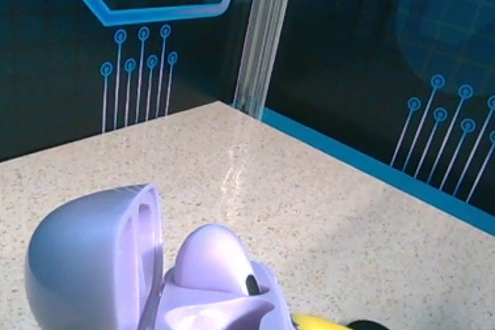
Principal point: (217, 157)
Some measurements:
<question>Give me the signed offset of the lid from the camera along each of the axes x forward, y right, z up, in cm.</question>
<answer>(5.8, -1.4, -1.2)</answer>
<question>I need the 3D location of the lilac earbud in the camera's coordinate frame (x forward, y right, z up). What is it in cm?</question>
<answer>(8.0, -0.1, -1.6)</answer>
